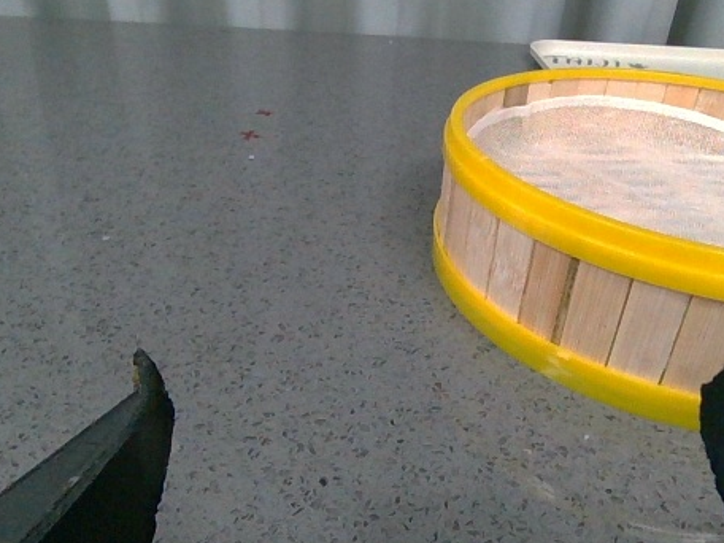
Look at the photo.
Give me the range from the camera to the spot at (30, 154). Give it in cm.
39 centimeters
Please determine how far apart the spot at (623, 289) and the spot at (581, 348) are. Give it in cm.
3 centimeters
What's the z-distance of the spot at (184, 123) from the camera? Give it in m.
0.45 meters
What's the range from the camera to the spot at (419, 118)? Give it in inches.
19 inches
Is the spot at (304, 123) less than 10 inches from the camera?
Nope
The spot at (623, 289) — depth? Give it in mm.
200 millimeters
